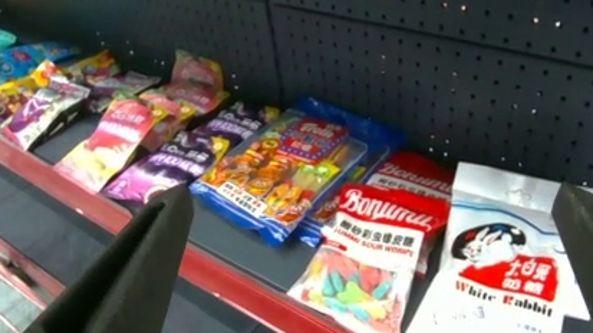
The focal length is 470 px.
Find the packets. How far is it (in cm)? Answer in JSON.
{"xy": [365, 251], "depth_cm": 48.3}
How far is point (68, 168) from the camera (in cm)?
67.6
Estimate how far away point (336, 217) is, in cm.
51.2
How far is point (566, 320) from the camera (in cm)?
44.3
